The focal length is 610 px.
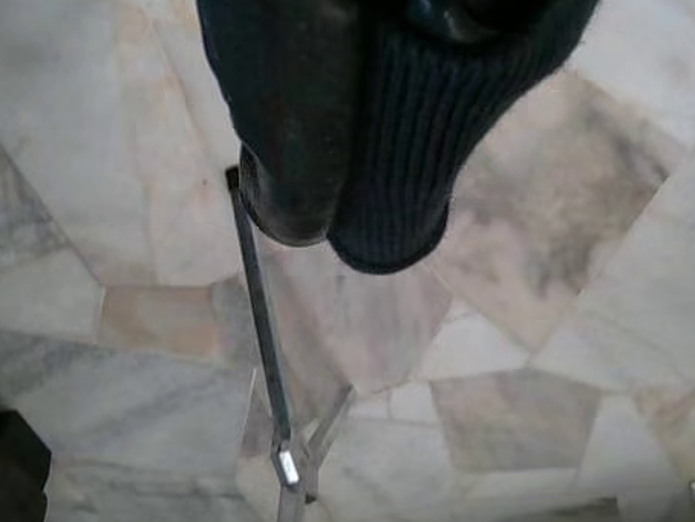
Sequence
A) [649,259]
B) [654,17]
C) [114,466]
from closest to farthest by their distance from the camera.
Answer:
[654,17]
[649,259]
[114,466]

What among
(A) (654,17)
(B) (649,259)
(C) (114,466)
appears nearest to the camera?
(A) (654,17)

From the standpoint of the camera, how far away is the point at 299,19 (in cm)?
8.9

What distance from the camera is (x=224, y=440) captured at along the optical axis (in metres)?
1.032

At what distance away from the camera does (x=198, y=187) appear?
787 millimetres

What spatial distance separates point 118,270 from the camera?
2.799ft

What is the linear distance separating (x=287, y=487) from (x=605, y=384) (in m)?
0.600

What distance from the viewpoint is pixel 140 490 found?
43.32 inches

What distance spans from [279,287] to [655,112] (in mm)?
530

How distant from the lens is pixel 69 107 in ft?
2.379

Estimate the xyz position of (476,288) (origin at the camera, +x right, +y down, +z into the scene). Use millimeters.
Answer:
(184, 39, 879)

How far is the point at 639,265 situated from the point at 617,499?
527mm

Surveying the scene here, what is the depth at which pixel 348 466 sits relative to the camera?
1.076 metres

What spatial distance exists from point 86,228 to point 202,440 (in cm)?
42.2

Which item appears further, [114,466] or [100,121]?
[114,466]

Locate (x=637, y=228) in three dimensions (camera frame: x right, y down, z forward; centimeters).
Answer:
(39.1, -4.4, 83.3)

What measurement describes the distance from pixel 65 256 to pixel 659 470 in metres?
1.055

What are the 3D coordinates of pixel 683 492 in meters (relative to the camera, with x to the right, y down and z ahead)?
(0.618, 0.426, 1.136)

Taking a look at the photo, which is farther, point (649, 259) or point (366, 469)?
point (366, 469)

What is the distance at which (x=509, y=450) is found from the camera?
106.5 centimetres

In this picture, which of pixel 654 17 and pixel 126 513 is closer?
pixel 654 17

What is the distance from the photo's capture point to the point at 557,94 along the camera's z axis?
725mm

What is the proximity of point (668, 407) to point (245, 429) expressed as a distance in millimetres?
698
